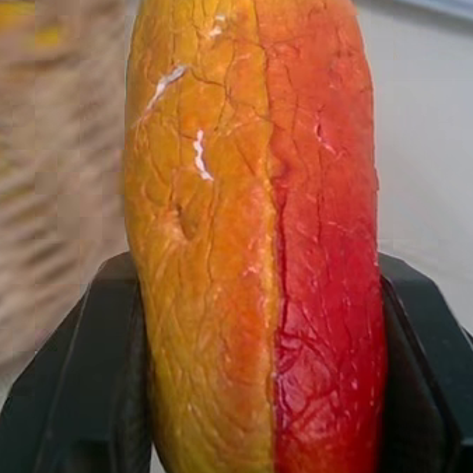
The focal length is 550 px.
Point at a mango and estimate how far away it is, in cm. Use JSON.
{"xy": [249, 160], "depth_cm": 6.4}
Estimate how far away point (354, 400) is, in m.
0.06
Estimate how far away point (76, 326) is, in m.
0.07
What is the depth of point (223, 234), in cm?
6.3
